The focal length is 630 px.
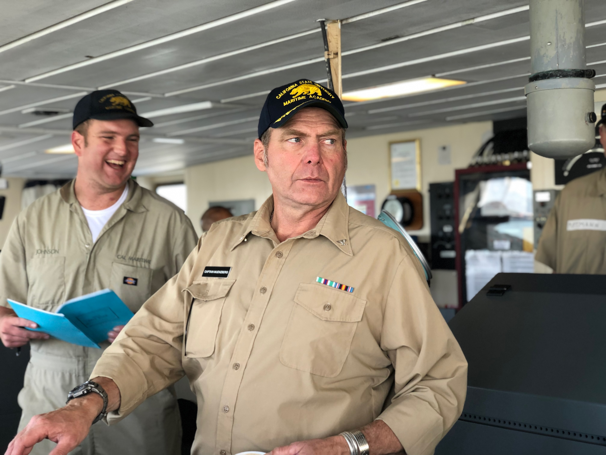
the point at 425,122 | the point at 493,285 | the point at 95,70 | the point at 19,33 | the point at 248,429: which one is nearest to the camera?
the point at 248,429

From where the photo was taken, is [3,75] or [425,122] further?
[425,122]

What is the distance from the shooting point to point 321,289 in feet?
4.94

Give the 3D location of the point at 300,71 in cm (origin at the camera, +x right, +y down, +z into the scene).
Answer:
(-2, -85, 343)

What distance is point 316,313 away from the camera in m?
1.49

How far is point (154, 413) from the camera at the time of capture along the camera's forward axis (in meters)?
2.23

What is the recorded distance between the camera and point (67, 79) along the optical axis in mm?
3525

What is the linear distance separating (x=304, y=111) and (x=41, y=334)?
4.28 feet

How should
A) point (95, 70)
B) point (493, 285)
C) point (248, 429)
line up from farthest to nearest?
point (95, 70)
point (493, 285)
point (248, 429)

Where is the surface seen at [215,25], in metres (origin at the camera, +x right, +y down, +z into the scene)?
(-0.36, -0.82, 2.57)

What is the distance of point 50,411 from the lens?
180cm

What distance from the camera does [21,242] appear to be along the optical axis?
238cm

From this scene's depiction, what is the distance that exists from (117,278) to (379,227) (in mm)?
1164

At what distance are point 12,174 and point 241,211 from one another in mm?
3920

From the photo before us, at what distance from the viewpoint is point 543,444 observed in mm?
1681

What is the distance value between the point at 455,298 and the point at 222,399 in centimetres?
467

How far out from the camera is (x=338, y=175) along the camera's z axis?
167 centimetres

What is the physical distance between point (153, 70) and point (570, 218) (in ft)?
7.52

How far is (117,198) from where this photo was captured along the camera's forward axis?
8.02ft

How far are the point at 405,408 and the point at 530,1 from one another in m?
1.25

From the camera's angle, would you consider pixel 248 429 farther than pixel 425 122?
No

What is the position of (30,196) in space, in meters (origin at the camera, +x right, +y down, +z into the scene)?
(-4.54, -0.52, 10.48)

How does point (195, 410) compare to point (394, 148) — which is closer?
point (195, 410)
